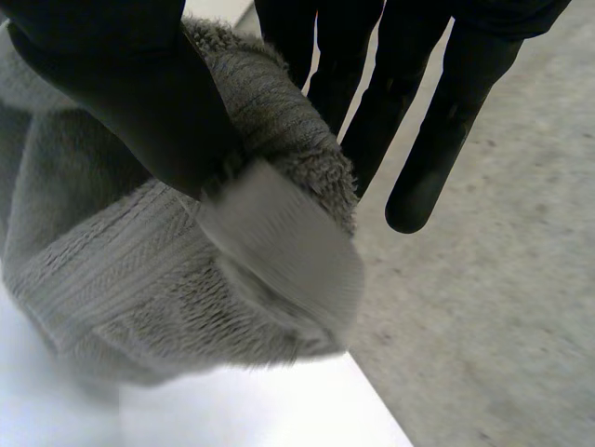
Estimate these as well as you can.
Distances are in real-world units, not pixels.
Point x=501, y=276 and point x=440, y=293 are 9.7 cm apart.
In camera coordinates, point x=518, y=214 has a depth of 55.0 cm.
Of point x=375, y=307 and point x=501, y=276, the more remote from the camera is point x=375, y=307.
